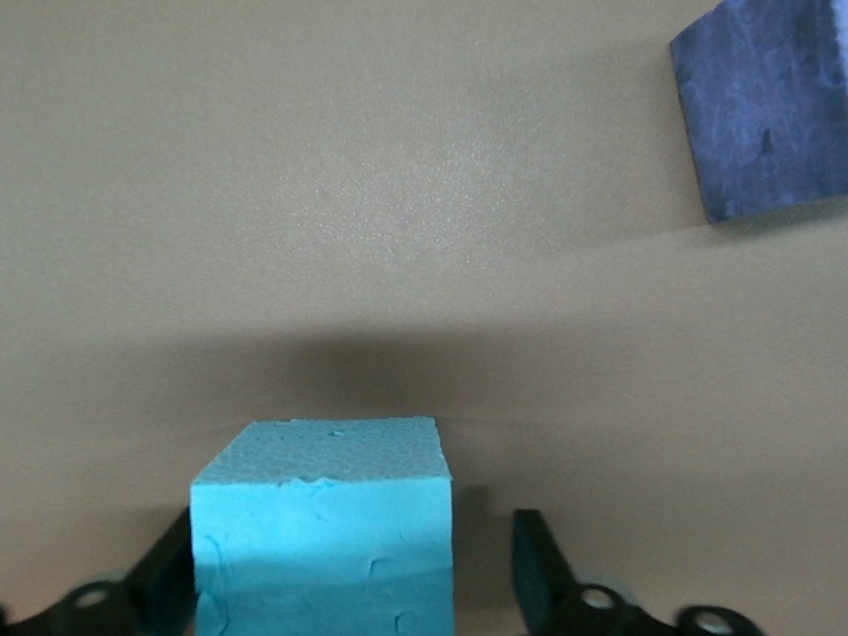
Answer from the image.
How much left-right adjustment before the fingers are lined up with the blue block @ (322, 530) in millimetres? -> 6 left
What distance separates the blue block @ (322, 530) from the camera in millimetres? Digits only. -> 119
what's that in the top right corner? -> It's a dark blue-purple block with a mottled surface, cut off by the frame.
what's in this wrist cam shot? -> A light blue block sits by the black gripper fingers over a plain beige-grey surface, with a darker blue block partly in view.
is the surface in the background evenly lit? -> no, shadows and a soft glare
